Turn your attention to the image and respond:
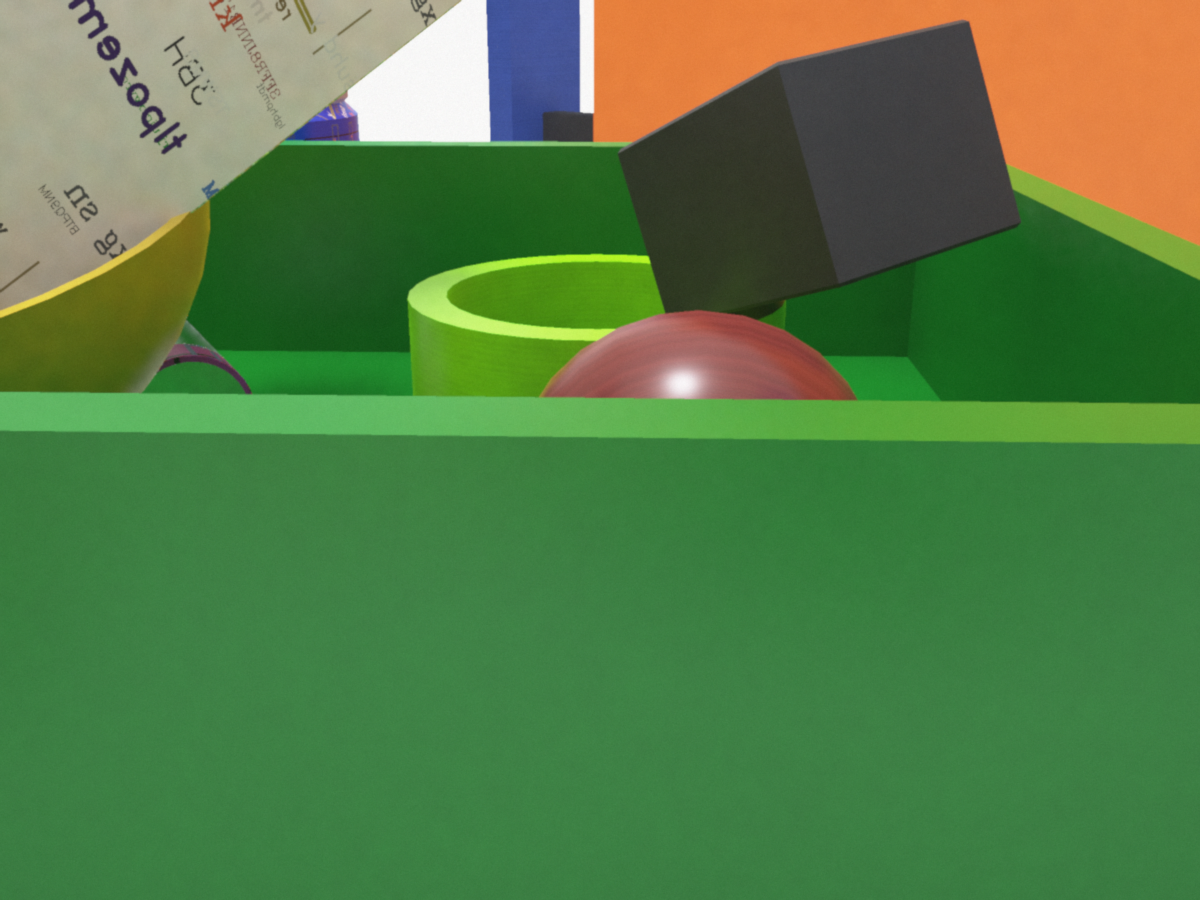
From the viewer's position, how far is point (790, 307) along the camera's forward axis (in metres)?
0.413

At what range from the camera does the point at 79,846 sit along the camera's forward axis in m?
0.149

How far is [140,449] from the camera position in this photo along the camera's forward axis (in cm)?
13.0

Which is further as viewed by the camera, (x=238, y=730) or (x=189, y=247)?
(x=189, y=247)

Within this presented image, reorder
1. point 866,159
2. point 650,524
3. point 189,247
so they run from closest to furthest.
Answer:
point 650,524 → point 866,159 → point 189,247

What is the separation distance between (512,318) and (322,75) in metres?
0.090

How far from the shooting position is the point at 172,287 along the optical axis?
10.01 inches

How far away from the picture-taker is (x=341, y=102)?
48.8 centimetres

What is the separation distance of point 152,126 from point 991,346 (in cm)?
21.5

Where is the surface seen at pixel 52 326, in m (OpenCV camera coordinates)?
(-0.104, -0.024, 0.226)

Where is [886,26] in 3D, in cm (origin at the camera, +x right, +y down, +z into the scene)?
(16.4, -24.3, 67.8)

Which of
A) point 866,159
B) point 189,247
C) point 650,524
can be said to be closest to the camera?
point 650,524

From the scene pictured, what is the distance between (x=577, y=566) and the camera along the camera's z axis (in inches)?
5.24

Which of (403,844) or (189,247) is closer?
(403,844)

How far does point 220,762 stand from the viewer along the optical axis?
0.144m

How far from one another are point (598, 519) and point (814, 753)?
4.0 cm

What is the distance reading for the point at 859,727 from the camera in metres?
0.139

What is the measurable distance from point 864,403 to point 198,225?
0.178 meters

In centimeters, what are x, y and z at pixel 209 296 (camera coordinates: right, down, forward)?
(-13.8, -5.4, 41.8)

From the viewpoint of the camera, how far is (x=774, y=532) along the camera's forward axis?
0.131 metres

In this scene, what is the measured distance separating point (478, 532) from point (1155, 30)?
59.6 cm

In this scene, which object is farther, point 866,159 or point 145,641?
point 866,159

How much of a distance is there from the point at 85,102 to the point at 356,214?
17.7 centimetres
